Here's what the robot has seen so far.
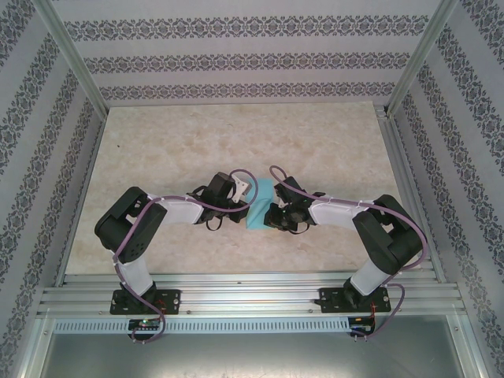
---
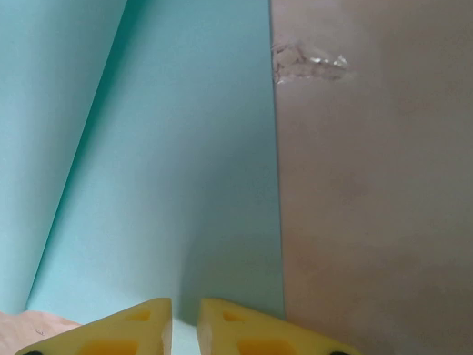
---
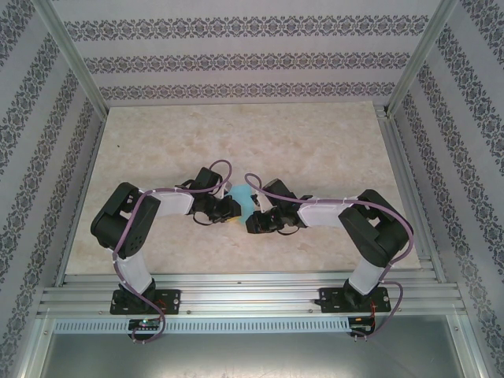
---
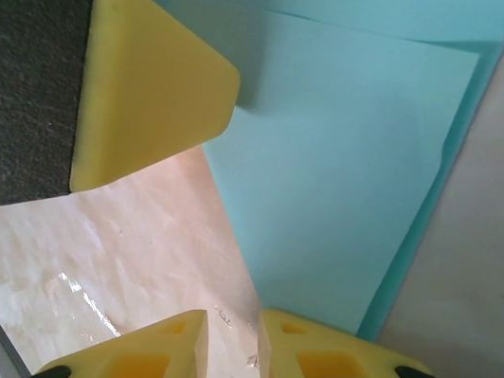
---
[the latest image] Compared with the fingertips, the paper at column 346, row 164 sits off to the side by 24 mm right.
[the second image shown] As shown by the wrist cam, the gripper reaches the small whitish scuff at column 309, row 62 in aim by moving up.
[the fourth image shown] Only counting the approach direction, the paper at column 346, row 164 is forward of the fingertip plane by 7 mm.
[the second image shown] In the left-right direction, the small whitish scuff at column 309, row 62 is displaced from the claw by 21 mm right.
